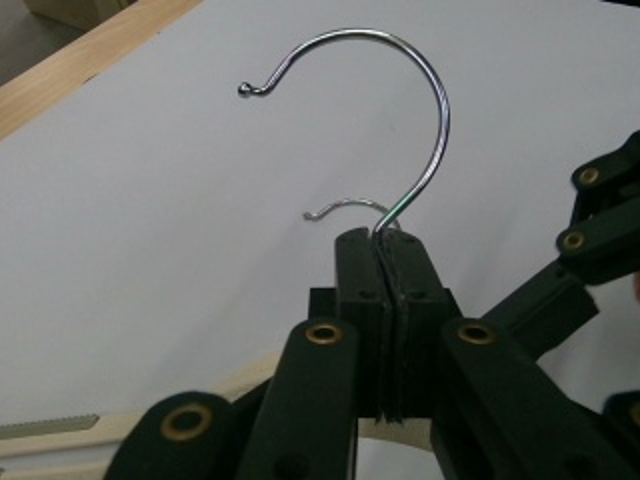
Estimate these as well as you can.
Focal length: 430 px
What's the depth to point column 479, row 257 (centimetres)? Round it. 21 cm
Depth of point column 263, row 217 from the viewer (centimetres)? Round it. 24 cm
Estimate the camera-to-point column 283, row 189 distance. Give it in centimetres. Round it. 25 cm
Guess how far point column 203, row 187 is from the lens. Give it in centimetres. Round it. 25 cm
